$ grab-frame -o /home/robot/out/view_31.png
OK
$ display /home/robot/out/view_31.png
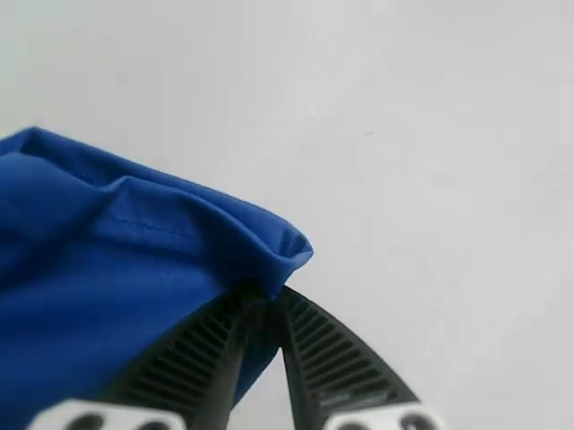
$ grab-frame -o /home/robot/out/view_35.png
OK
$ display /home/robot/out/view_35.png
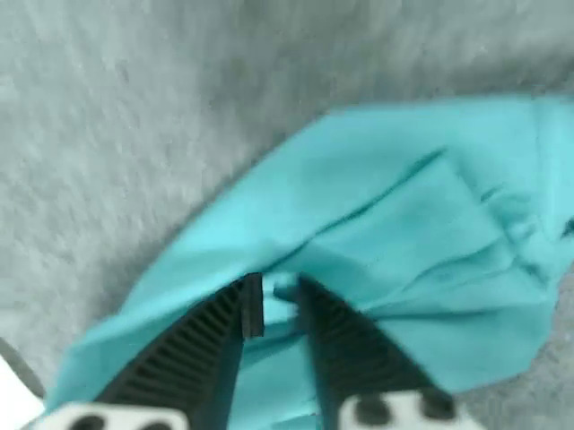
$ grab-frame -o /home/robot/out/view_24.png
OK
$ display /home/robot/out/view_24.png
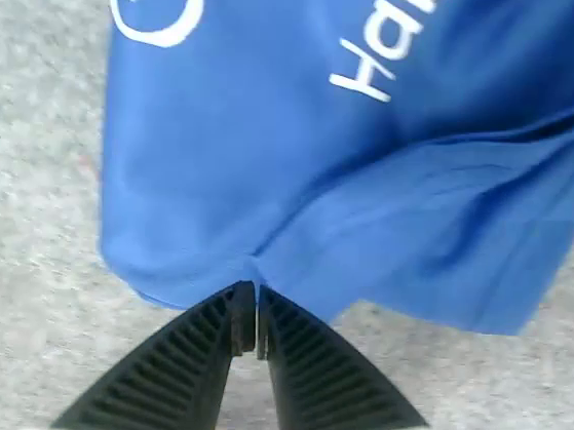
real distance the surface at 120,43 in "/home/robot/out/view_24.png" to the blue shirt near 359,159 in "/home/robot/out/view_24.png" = 0.094 meters.
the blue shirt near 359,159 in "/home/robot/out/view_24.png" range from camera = 0.177 meters.
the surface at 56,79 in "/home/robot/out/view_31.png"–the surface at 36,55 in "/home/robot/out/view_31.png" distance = 0.034 meters.
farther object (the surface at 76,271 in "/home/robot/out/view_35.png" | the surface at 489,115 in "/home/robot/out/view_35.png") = The surface at 76,271 in "/home/robot/out/view_35.png".
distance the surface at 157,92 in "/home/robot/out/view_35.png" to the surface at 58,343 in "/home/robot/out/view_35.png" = 0.130 meters.
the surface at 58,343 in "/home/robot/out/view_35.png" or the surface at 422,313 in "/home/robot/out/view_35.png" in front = The surface at 422,313 in "/home/robot/out/view_35.png".
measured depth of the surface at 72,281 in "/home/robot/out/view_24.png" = 0.217 meters.
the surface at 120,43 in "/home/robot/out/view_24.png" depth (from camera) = 0.159 meters.
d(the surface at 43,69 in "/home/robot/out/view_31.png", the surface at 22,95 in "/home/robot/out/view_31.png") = 0.034 meters.
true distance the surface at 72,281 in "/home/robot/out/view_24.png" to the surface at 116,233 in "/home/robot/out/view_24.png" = 0.045 meters.
